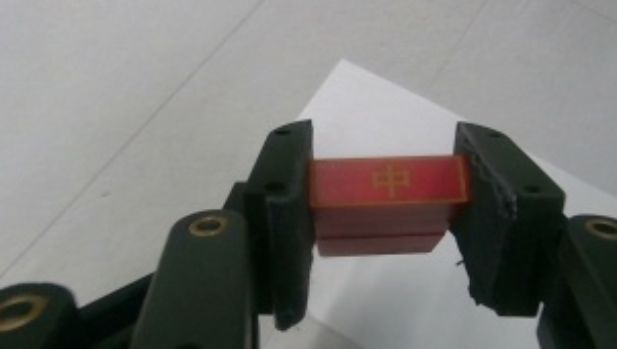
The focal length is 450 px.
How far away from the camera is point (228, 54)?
20.9 centimetres

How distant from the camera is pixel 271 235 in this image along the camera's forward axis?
0.082 meters

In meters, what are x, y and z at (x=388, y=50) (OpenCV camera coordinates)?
(0.038, -0.058, 0.210)

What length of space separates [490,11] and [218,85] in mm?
140

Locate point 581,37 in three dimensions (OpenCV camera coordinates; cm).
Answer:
(13.7, -6.9, 21.4)

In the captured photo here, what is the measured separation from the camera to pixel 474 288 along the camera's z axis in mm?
93

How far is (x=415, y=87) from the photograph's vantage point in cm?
20.1

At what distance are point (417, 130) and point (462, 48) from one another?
53mm

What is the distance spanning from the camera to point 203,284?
0.213 feet

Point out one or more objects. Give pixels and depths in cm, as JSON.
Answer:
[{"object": "small red block", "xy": [388, 202], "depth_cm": 9.7}]

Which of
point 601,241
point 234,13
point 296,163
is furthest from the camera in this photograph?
point 234,13

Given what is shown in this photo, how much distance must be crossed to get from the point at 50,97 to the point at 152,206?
2.75 inches

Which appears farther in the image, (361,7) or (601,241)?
(361,7)

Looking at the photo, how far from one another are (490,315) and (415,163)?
0.087m

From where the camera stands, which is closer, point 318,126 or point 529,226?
point 529,226

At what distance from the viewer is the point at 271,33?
215mm

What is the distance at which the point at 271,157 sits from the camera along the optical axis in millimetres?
96

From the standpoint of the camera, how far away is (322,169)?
0.100 meters
